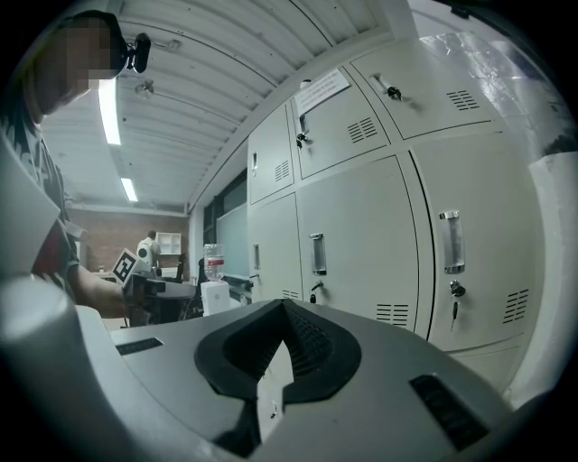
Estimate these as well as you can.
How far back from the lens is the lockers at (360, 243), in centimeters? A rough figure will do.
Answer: 28cm
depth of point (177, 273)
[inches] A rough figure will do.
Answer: 82in
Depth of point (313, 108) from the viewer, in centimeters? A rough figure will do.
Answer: 38cm
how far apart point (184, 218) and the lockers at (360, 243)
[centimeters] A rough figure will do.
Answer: 509cm
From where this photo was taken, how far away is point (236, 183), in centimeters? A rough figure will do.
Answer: 257cm
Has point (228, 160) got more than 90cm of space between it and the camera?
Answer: Yes
